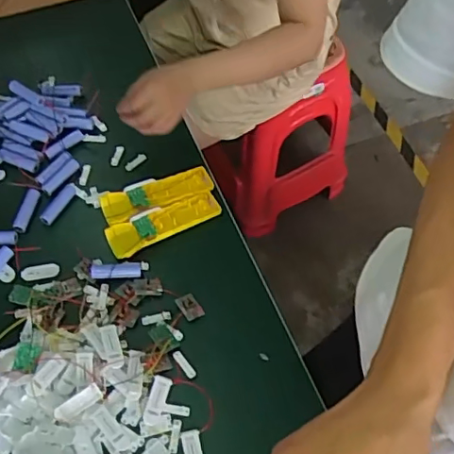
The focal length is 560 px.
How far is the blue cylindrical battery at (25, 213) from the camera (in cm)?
79.3
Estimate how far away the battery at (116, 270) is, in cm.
73.6
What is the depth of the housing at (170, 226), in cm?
77.3
